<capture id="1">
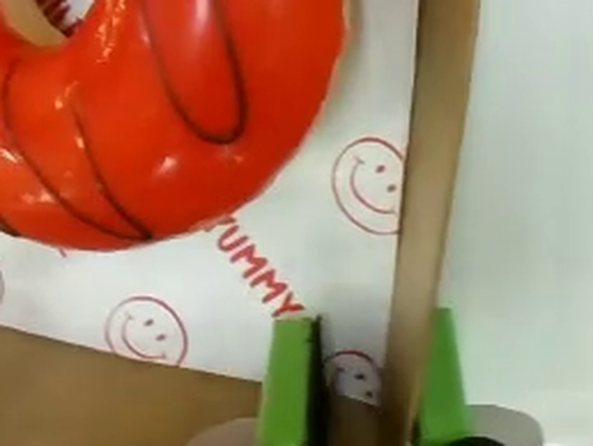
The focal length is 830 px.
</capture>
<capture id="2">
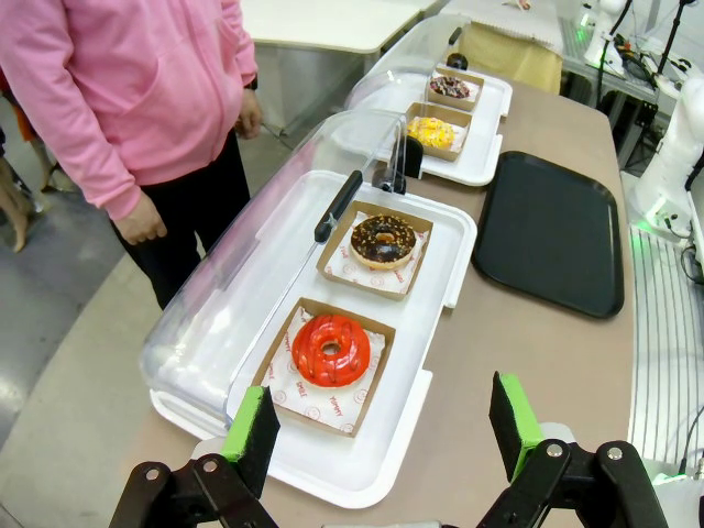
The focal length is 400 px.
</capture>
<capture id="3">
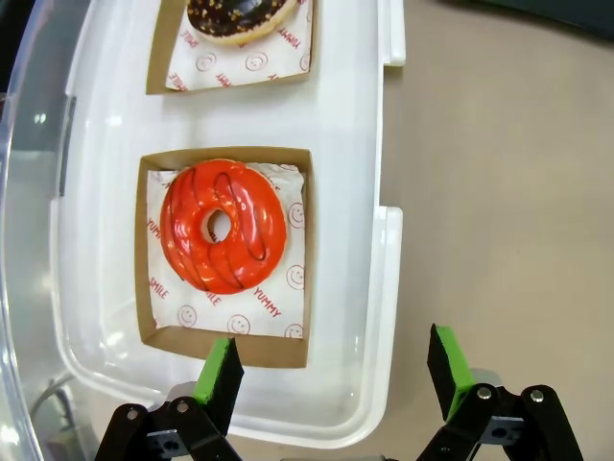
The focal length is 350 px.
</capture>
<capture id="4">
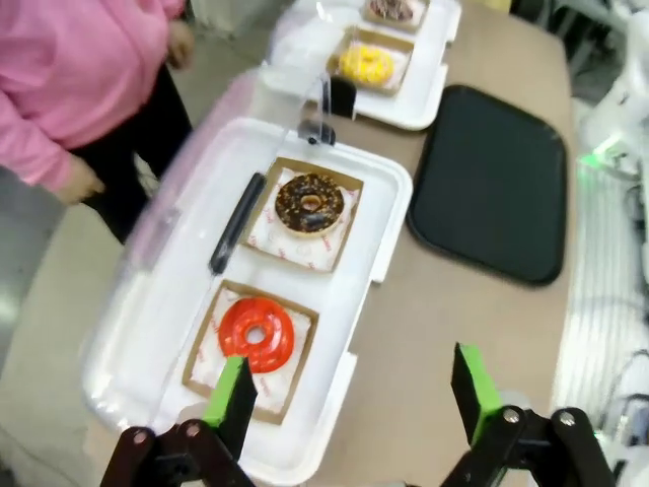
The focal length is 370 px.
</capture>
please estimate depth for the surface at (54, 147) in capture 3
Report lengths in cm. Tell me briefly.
Roughly 25.4cm from the viewpoint.

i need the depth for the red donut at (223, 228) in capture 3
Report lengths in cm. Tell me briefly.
Approximately 24.0cm.

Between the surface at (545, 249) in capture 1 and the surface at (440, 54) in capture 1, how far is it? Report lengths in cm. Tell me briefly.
~4.4cm

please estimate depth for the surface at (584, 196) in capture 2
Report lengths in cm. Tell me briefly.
67.9cm, roughly.

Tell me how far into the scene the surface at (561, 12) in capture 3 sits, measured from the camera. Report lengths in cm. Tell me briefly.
Somewhere near 20.1cm.

